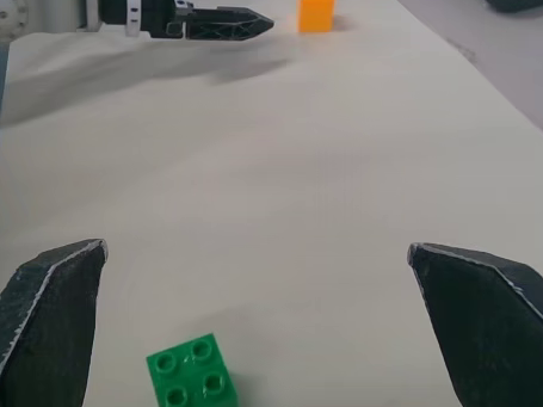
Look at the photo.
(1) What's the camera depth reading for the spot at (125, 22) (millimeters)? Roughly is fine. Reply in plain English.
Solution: The depth is 372 mm.
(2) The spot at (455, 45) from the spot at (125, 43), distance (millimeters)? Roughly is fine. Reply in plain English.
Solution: They're about 296 mm apart.
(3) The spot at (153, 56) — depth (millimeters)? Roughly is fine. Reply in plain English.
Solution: Somewhere near 415 mm.
